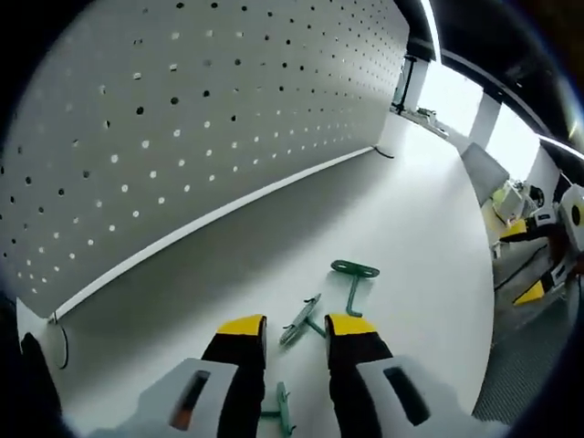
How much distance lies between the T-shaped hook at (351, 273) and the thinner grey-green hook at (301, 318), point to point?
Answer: 2.5 inches
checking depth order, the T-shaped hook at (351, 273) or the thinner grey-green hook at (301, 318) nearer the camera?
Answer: the thinner grey-green hook
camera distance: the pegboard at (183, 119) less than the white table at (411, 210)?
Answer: yep
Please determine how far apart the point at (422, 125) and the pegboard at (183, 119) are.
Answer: 135.6 inches
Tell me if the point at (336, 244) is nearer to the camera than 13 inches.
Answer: yep
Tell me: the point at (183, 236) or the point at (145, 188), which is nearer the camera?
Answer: the point at (145, 188)
